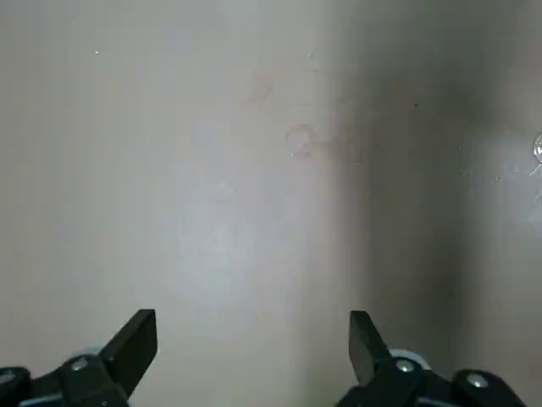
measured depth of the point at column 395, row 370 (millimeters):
94
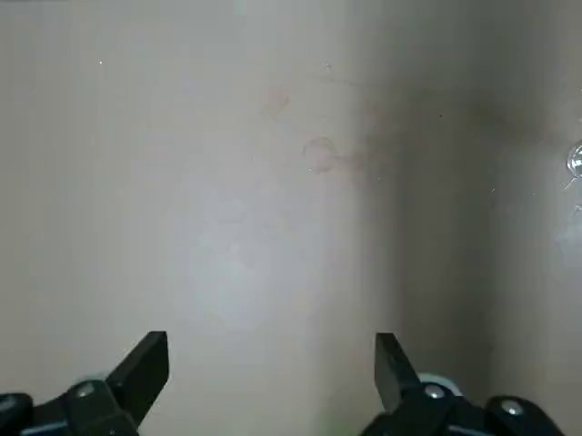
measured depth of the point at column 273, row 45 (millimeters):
549
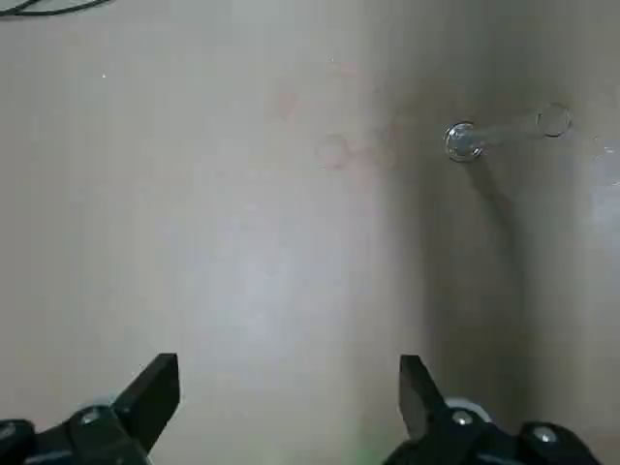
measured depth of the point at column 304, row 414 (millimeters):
665
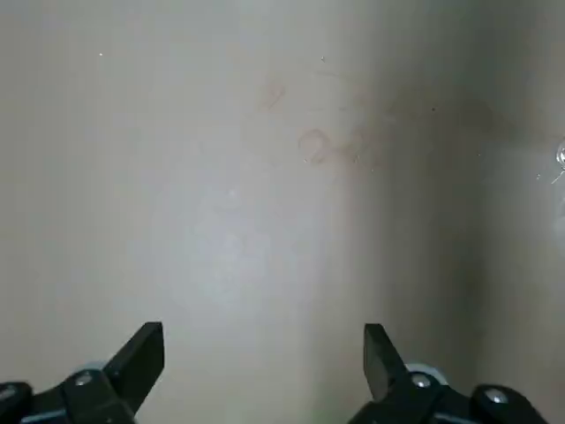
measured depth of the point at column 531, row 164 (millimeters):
554
